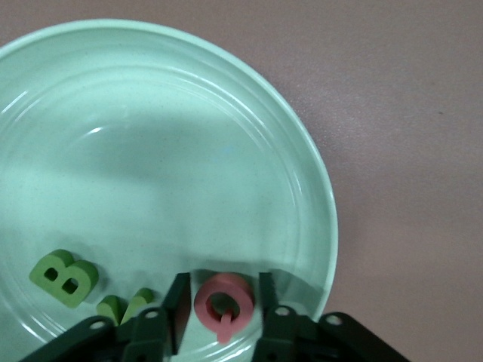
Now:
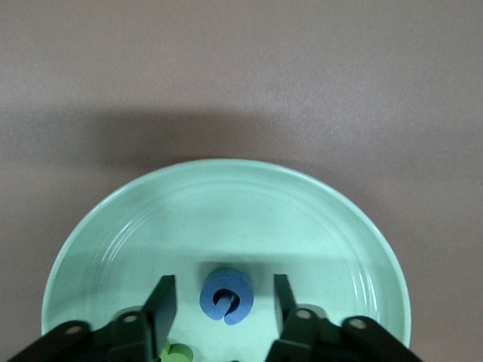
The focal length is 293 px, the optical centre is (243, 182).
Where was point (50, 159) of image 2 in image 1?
out of view
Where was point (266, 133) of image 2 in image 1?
[201, 19]
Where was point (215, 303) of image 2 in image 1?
moved
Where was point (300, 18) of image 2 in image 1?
out of view
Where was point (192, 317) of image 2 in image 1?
[100, 230]
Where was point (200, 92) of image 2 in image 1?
out of view
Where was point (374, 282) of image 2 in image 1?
[308, 206]
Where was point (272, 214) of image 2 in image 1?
[199, 114]
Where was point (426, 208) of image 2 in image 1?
[377, 131]
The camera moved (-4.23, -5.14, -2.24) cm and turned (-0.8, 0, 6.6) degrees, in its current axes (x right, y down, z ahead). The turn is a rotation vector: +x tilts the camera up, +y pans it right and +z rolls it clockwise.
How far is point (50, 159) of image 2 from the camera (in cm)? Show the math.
In image 1: out of view, so can't triangulate
Depth ≈ 16.3 cm
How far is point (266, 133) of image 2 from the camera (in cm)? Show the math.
In image 1: (201, 19)
Lens distortion: small
Without the rotation = (201, 19) rotated by (0.8, 0, -6.6) degrees = (182, 20)
Shift in y = 20 - 133 = -113 px
Pixels from centre = 20 - 182 = -162 px
Depth = (focal length * move down - pixels from centre * move ahead) / shift = (293 * (-5.14) - (-162) * (-2.24)) / (-113) = (-1506.02 - 362.88) / (-113) = -1868.9 / (-113) = 16.5 cm
